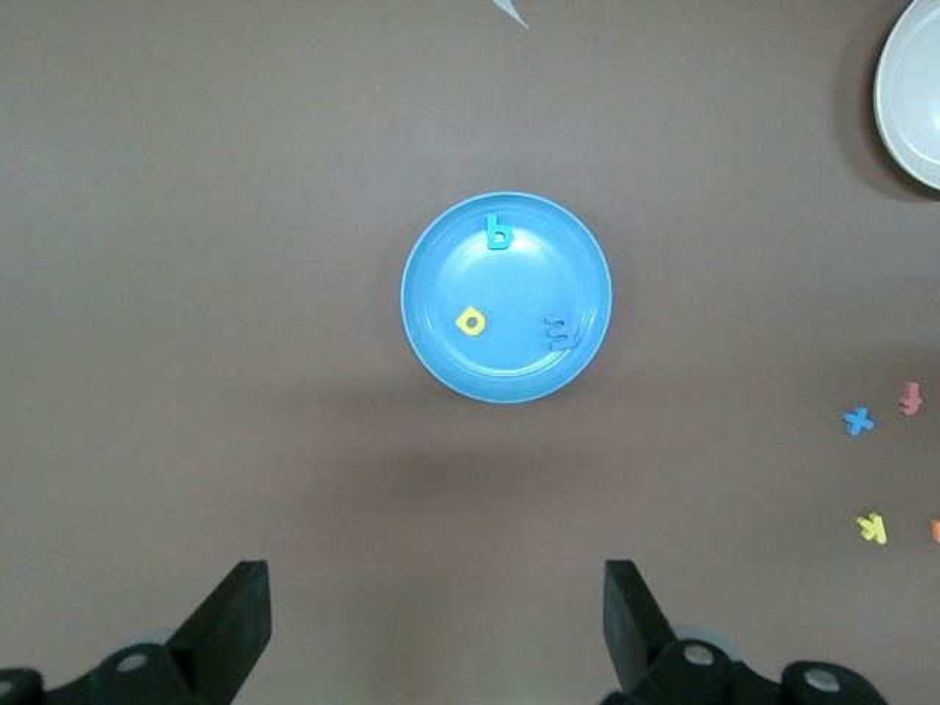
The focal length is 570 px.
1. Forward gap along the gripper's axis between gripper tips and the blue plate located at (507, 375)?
About 39 cm.
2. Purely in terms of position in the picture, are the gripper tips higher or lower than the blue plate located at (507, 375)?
Lower.
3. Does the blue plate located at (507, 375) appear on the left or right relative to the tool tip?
Right.
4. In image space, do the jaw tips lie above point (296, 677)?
Yes.
